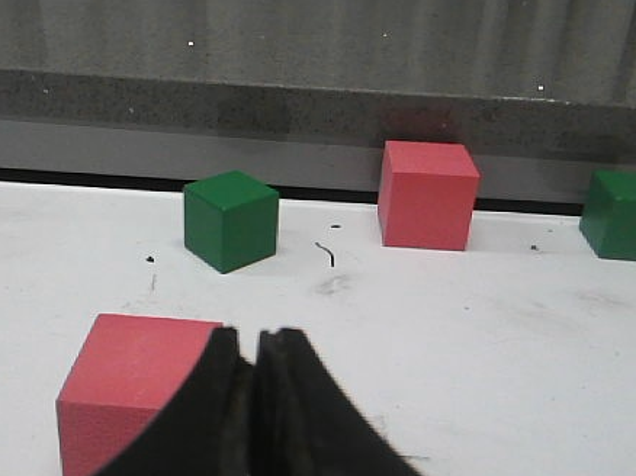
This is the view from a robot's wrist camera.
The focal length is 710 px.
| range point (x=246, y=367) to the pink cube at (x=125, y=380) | 185 mm |
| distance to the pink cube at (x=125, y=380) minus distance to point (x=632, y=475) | -61 mm |
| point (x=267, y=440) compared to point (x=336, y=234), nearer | point (x=267, y=440) |
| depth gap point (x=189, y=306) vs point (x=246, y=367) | 320 mm |
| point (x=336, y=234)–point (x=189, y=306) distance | 141 mm |
